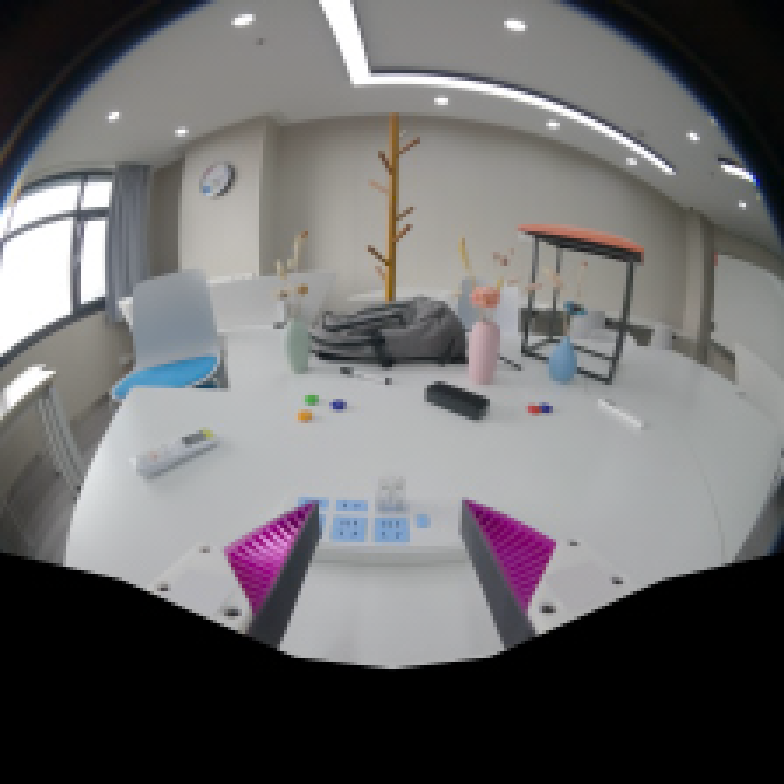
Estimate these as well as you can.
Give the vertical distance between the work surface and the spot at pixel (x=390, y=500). About 4.9 cm.
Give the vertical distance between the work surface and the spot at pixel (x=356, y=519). About 3.2 cm.
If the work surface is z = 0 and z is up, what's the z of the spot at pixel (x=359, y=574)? About 0.0 cm.
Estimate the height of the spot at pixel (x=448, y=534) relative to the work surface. About 2.9 cm.
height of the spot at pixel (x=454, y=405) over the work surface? About 1.6 cm.
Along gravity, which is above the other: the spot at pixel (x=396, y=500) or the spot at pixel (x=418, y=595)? The spot at pixel (x=396, y=500).
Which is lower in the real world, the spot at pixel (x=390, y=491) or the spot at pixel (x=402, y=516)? The spot at pixel (x=402, y=516).
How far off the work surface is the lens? About 28.9 cm.
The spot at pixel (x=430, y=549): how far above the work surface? About 2.6 cm.
